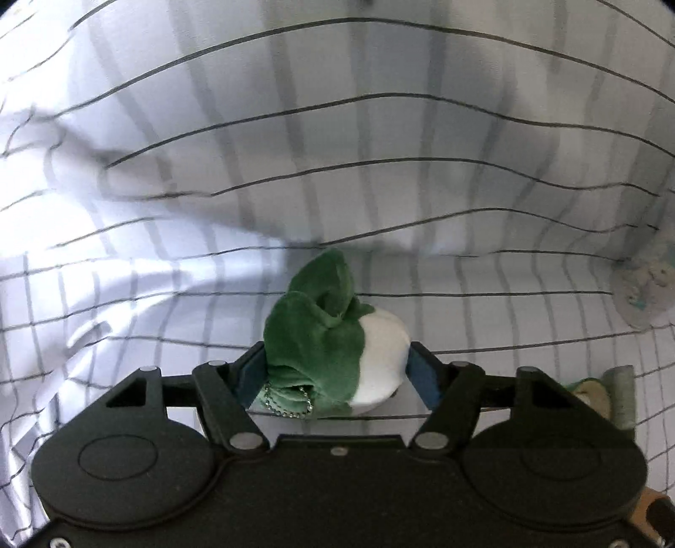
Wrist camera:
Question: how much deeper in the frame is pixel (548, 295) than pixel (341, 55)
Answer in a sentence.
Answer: Pixel (548, 295) is 0.07 m farther back.

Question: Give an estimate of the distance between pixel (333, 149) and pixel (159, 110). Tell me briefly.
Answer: Estimated: 0.10 m.

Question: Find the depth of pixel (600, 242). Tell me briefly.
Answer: Somewhere near 0.19 m.

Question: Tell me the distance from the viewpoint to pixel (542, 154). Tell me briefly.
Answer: Approximately 0.16 m.

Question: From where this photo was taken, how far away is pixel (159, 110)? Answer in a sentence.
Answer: The depth is 0.13 m.

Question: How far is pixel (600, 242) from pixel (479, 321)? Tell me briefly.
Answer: About 0.13 m.

